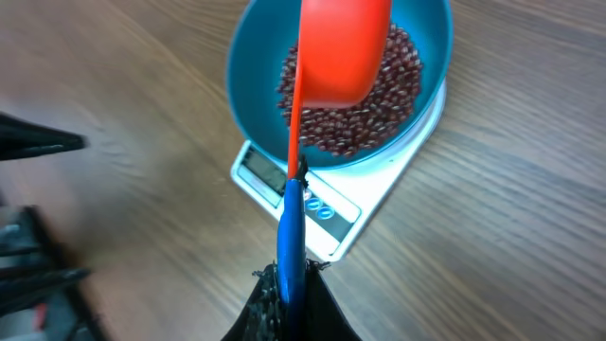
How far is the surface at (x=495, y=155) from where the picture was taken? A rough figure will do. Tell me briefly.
251 millimetres from the camera.
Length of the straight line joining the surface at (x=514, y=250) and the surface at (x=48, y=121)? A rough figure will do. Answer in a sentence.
It's about 709 millimetres.
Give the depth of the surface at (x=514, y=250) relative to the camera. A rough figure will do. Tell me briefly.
238 millimetres.
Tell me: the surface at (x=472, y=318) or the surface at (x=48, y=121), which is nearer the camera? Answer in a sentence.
I'd say the surface at (x=472, y=318).
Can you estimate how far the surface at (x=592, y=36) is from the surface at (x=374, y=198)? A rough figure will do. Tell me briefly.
Roughly 205 millimetres.
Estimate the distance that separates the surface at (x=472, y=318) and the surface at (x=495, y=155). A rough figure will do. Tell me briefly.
Roughly 133 millimetres in a straight line.
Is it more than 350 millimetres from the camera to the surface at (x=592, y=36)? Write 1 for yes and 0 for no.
0
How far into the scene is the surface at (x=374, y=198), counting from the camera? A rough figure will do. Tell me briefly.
About 268 millimetres from the camera.
